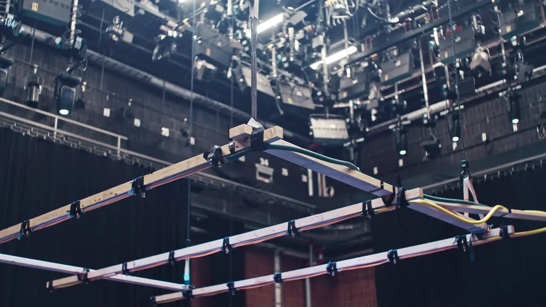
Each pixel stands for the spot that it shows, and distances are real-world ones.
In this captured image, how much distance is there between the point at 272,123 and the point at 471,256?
23.3ft

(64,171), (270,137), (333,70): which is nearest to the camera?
(270,137)

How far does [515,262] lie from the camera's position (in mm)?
8234

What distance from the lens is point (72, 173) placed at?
7.49m

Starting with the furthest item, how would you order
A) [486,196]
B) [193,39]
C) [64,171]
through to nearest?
[486,196]
[64,171]
[193,39]

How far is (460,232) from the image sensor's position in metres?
8.81

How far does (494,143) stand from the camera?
30.1ft

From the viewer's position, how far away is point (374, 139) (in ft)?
35.4

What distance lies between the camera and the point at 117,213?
7.80 meters

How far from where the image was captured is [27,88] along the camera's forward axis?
7.34 m

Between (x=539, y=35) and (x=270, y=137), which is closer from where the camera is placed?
(x=270, y=137)

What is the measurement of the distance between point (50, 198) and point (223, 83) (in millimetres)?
3476

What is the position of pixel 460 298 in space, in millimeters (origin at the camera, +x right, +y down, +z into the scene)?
(2553, 1977, 8633)

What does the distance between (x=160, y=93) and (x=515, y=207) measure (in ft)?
17.2

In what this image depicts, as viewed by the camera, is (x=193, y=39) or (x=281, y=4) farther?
(x=281, y=4)

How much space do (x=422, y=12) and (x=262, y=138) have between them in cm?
756

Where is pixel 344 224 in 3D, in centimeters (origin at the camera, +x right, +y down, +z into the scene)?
(120, 120, 1066)

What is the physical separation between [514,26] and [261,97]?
3695 millimetres

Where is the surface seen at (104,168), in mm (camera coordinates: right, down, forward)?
(-2081, 182, 7820)

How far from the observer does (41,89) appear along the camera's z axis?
792 cm

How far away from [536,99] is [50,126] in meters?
6.53

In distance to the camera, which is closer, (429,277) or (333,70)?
(429,277)

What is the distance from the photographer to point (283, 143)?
2.96 metres
